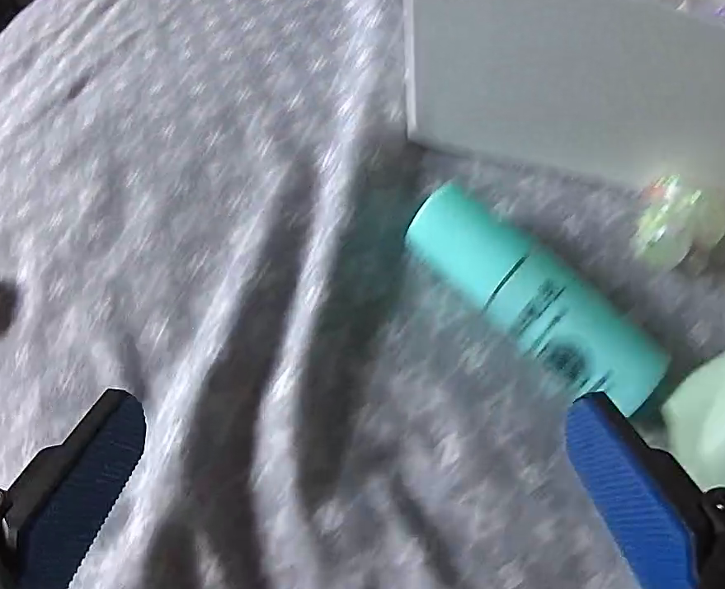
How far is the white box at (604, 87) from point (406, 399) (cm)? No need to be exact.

~15 centimeters

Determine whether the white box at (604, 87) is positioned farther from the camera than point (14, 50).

no

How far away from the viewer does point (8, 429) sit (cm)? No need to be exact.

~19 centimeters

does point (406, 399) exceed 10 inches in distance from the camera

no

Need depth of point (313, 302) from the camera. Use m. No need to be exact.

~0.21 meters

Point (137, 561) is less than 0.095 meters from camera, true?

no

